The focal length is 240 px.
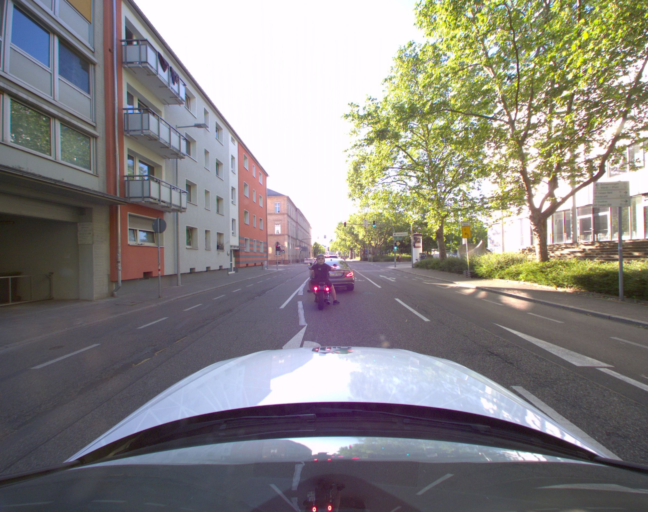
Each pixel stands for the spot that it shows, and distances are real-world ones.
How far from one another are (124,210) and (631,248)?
2553 cm

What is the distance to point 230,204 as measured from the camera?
67.7 feet

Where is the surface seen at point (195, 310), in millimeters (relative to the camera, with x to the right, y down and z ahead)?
(-4095, 1706, 7437)

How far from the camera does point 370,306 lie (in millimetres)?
7211

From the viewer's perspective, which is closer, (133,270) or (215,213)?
(133,270)

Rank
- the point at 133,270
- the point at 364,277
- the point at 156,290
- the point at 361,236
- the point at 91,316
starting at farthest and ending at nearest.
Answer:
the point at 361,236 → the point at 364,277 → the point at 156,290 → the point at 133,270 → the point at 91,316

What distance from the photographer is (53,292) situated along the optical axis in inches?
355

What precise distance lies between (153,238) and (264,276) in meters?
9.66

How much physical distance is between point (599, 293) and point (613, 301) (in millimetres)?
968

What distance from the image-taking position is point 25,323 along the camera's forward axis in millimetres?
6033

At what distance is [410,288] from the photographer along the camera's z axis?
36.3 ft

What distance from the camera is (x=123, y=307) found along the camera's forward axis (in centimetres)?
812

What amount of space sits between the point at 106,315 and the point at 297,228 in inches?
2153

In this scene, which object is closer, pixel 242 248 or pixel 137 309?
pixel 137 309

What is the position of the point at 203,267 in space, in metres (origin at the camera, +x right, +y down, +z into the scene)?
(-8.26, 0.84, 15.96)

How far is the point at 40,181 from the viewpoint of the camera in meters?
6.53

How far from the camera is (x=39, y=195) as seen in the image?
7.24 meters

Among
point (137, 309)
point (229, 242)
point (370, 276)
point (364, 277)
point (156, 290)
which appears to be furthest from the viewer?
point (229, 242)

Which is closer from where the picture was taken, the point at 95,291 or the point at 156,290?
the point at 95,291

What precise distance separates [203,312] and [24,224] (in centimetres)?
849

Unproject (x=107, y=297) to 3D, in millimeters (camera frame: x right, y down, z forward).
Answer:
(-8488, 1640, 9297)

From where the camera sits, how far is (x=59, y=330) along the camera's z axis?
18.8 ft

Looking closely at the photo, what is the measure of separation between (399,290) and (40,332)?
35.7 feet
